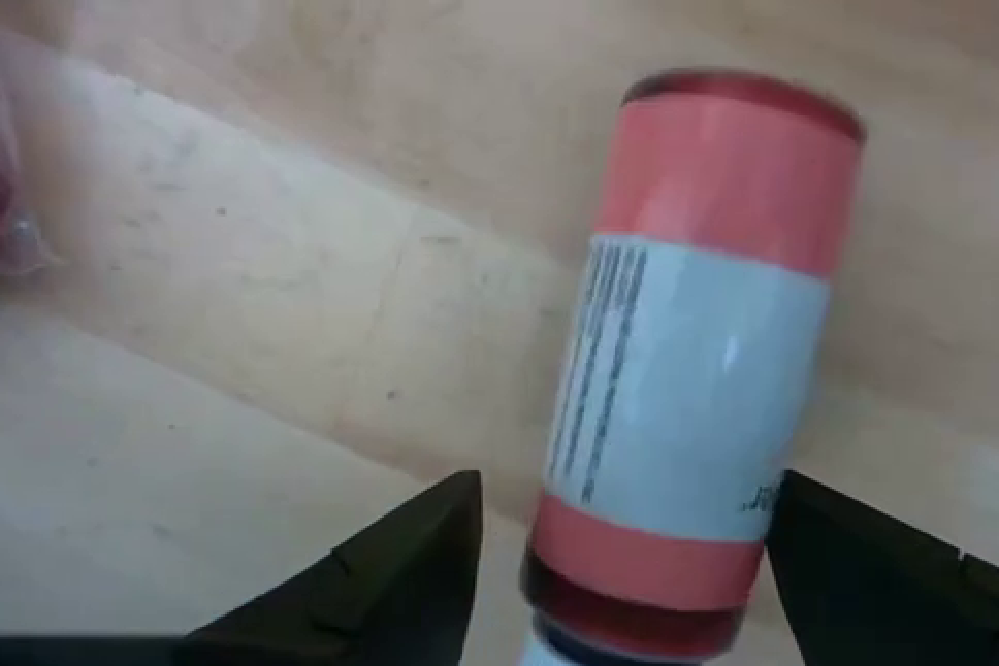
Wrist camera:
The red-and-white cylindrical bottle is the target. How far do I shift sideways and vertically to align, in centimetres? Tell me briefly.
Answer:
Jog 0.6cm to the right and 2.4cm up.
